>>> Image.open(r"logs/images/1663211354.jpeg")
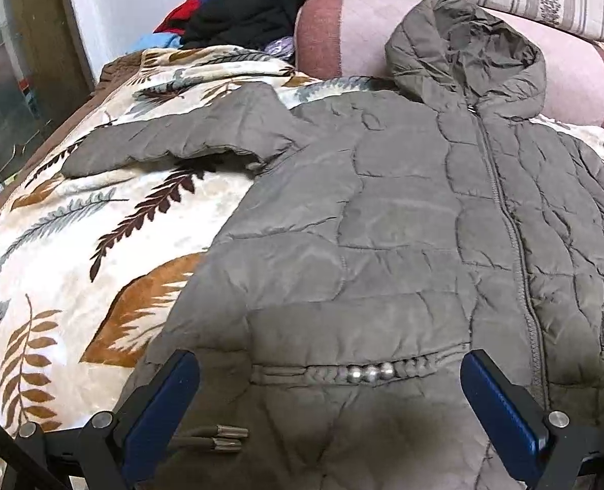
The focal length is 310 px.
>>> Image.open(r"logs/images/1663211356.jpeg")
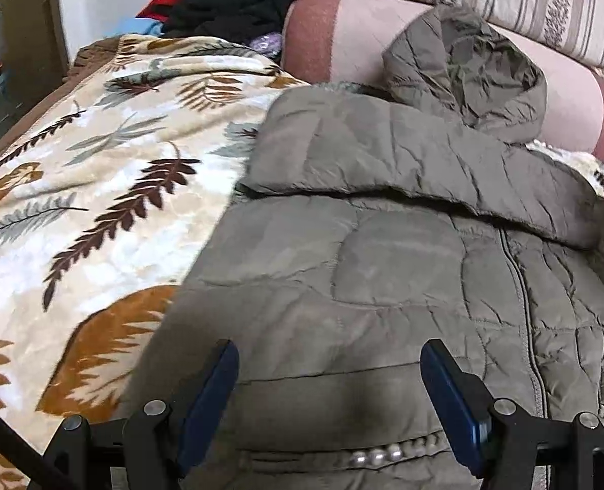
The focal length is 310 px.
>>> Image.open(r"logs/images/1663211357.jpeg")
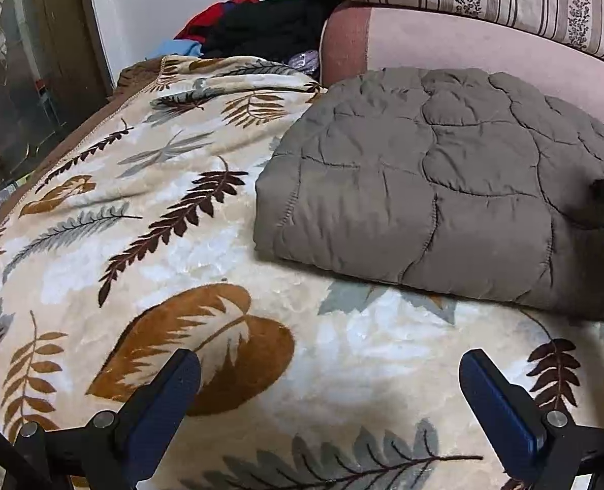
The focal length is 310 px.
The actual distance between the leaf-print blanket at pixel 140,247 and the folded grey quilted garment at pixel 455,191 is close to 297 mm.
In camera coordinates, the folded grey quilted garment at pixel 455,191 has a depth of 198 mm.
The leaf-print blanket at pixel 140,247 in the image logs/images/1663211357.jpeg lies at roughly 298 mm from the camera.
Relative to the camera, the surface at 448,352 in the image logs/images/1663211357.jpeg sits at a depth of 205 mm.
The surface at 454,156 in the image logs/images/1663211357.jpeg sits 211 mm from the camera.
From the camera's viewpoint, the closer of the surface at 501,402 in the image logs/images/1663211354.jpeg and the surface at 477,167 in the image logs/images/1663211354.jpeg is the surface at 501,402 in the image logs/images/1663211354.jpeg.
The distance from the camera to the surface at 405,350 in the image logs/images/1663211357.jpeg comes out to 211 mm.
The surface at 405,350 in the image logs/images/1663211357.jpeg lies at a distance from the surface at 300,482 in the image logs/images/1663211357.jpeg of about 120 mm.
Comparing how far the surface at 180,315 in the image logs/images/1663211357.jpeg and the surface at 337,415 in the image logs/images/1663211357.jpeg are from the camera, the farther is the surface at 180,315 in the image logs/images/1663211357.jpeg.
